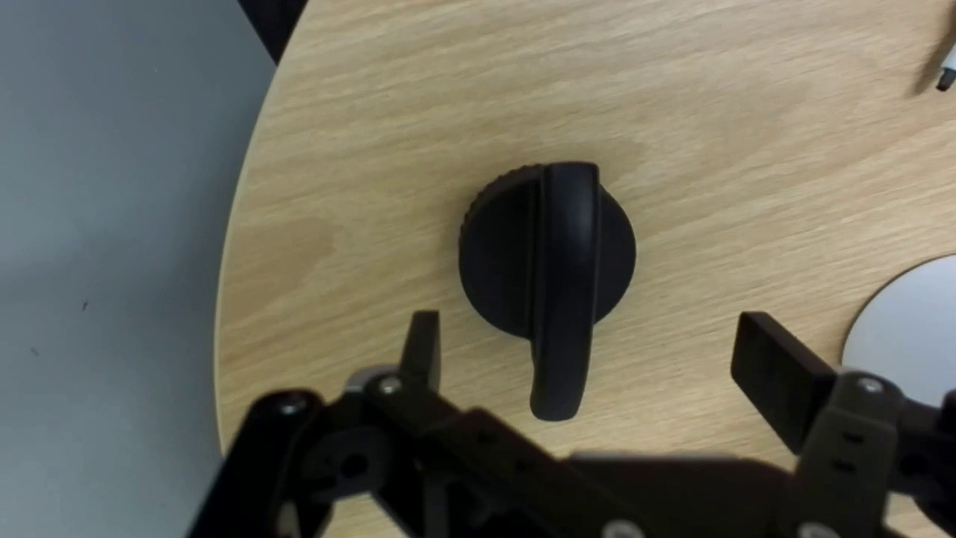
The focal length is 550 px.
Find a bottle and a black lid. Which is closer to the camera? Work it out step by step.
Bottle: at (916, 329), depth ~ 22.7 cm
Black lid: at (566, 253), depth ~ 16.7 cm
Compare the depths: 16.7 < 22.7
Answer: black lid
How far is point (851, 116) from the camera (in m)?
0.212
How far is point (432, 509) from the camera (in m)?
0.098
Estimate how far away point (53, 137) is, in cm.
33.3
